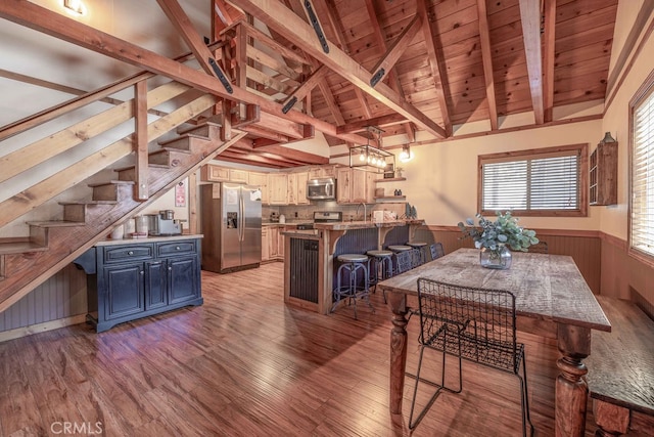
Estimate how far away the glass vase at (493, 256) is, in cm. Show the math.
Opposite edges: (479, 257), (511, 257)
Physical size ~ 27.6 cm
Apparent size = 511 - 479 = 32 px
Focal length ~ 290 px
Distance = focal length * physical size / apparent size = 290 * 27.6 / 32 = 250.1 cm
